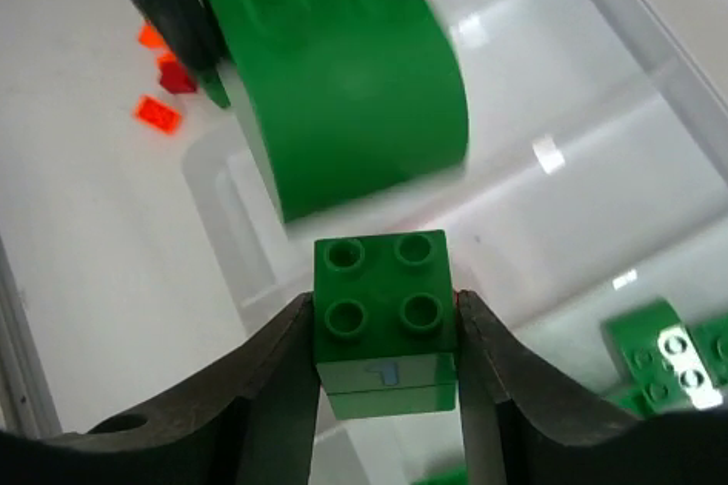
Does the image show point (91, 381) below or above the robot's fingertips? below
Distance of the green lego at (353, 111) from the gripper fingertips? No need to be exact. 7 cm
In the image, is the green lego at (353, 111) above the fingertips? yes
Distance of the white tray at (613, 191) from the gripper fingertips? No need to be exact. 21 cm
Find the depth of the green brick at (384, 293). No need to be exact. 14 cm
